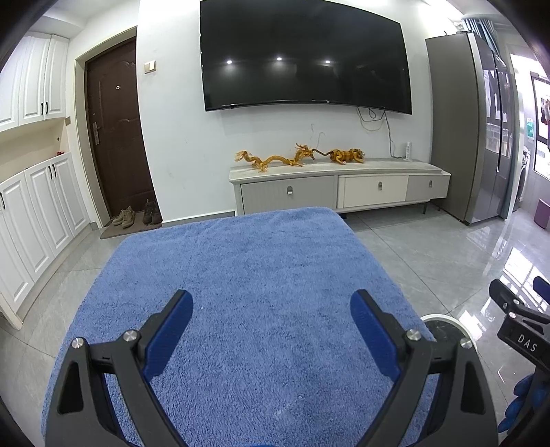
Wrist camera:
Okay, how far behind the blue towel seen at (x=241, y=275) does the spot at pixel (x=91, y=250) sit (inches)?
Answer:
About 41.6 inches.
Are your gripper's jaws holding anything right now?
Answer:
No, the jaws are open and empty.
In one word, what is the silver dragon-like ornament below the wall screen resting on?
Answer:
Cabinet (the ornament is gold, not silver)
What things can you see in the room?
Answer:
I can see a table covered in blue fabric, a wall-mounted TV, a low cabinet with golden ornaments, a tall grey refrigerator, a brown door, shoes on a mat and white cupboards.
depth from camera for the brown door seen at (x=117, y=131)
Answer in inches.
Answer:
About 60.6 inches.
